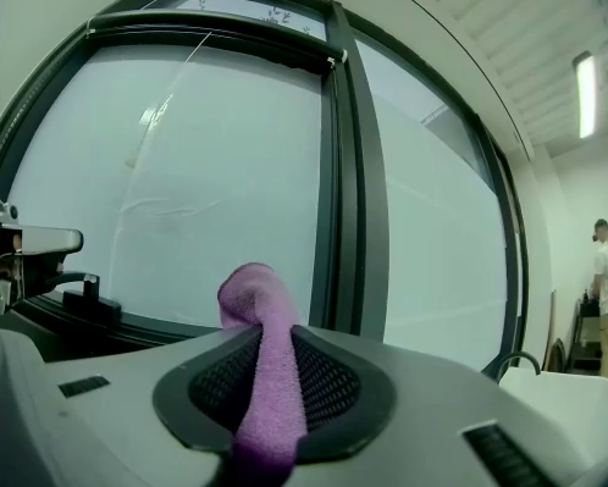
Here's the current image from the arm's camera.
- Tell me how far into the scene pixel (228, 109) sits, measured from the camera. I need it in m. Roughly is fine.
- ~0.34 m
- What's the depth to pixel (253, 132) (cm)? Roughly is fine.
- ~36 cm
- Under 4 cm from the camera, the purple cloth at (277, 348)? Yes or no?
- no
